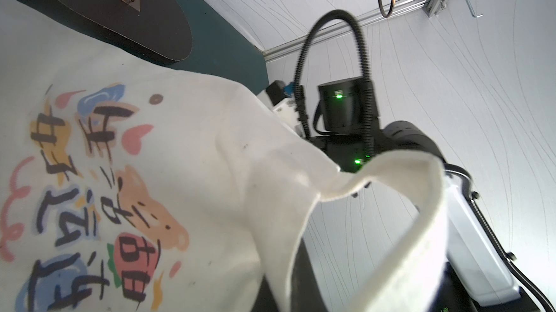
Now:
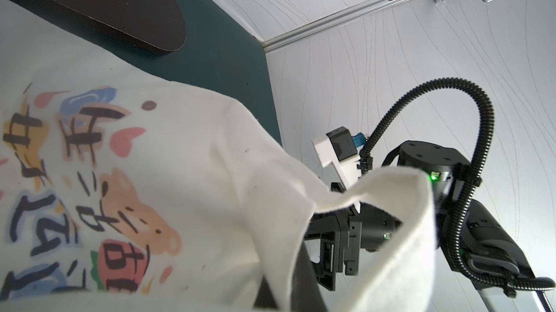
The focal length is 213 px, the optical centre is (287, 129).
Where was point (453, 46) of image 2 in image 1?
[446, 58]
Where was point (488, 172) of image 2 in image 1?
[481, 181]
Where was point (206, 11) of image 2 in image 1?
[211, 22]
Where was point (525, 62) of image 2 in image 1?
[514, 74]
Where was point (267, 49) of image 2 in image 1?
[267, 58]
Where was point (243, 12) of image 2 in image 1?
[245, 23]
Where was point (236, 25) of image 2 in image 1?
[238, 35]
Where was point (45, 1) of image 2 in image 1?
[66, 13]
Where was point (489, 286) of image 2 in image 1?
moved
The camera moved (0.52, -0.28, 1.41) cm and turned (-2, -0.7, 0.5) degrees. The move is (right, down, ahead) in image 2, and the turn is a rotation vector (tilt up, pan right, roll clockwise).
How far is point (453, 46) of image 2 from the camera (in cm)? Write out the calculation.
Match in image 1: (446, 58)
Lens distortion: small
Without the rotation = (446, 58) rotated by (2, 0.7, -0.5) degrees = (451, 47)
Shift in x = 451 - 453 = -2 px, too small to triangulate
Depth by eye ≈ 61.1 cm
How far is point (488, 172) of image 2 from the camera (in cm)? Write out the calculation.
Match in image 1: (481, 181)
Lens distortion: small
Without the rotation = (481, 181) rotated by (2, 0.7, -0.5) degrees = (485, 172)
Shift in x = 485 - 488 = -3 px, too small to triangulate
Depth by eye ≈ 56.4 cm
